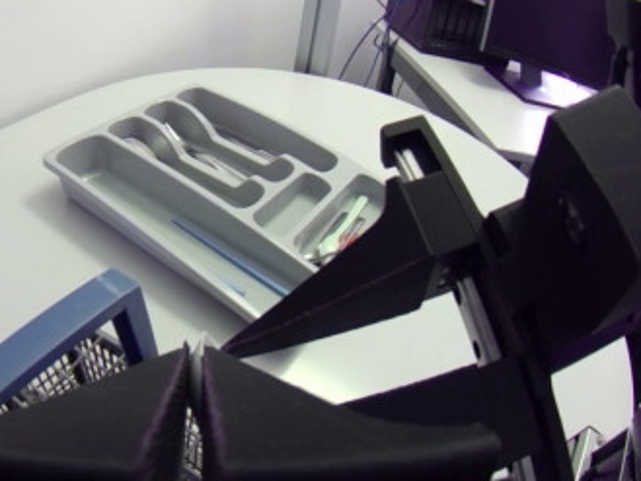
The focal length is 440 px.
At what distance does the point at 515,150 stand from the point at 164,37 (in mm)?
756

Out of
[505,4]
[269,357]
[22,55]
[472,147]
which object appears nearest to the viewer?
[269,357]

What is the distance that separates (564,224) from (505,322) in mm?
35

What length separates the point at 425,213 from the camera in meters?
0.14

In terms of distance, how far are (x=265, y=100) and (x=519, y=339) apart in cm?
70.4

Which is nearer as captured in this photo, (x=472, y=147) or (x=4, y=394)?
(x=4, y=394)

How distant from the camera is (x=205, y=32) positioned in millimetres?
878

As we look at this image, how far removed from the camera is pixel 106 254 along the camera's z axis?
0.43 meters

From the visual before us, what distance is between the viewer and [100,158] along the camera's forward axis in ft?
1.65

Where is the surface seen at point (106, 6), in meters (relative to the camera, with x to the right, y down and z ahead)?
(-0.348, -0.416, 0.626)

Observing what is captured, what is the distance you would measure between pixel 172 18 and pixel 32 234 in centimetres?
57.2

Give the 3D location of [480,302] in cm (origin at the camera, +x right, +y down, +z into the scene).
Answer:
(5.3, 2.0, 13.8)

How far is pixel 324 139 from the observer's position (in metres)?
0.69

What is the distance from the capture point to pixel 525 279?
121 millimetres

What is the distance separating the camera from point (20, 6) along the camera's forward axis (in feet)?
1.59

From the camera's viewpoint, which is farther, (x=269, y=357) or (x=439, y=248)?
(x=269, y=357)

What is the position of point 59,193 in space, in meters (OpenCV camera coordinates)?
(-0.318, -0.060, 0.473)

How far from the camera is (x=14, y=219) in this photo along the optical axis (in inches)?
16.72

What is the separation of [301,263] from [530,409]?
13.19 inches

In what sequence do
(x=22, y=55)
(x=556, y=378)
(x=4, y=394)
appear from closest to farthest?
(x=4, y=394) < (x=556, y=378) < (x=22, y=55)

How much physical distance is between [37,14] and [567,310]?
2.440 ft

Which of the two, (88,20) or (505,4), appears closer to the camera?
(88,20)

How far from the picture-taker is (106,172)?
51.2 cm
